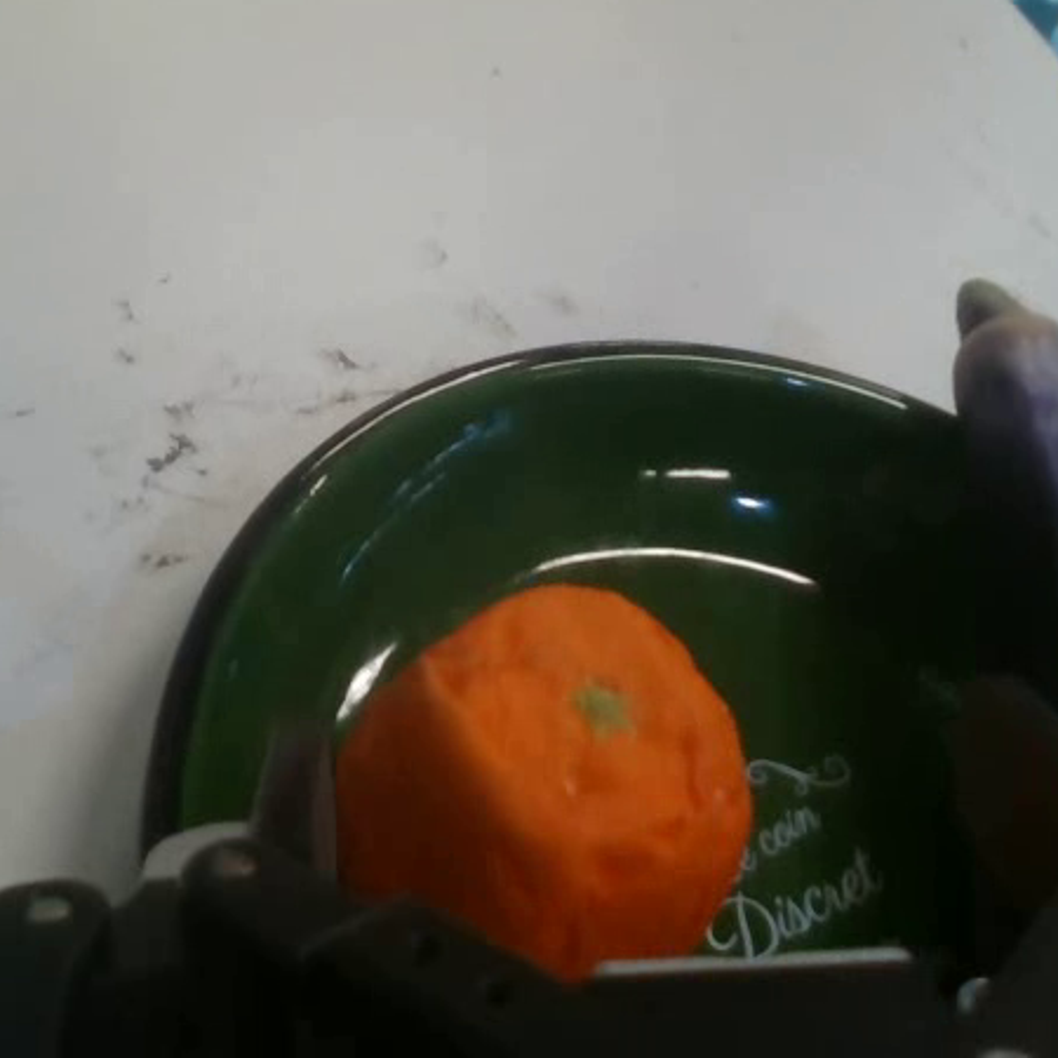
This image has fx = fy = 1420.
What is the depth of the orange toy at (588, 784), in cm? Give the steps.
Actual span ≈ 6.0 cm
Edge pixels: (373, 695), (747, 850)
Apparent span = √((747 - 373)² + (850 - 695)²) = 405 px
Distance = focal length × actual span / apparent span = 1420 × 6.0 / 405 = 21.0 cm
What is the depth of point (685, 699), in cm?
21.4
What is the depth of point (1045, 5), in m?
1.014
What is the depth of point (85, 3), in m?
0.376
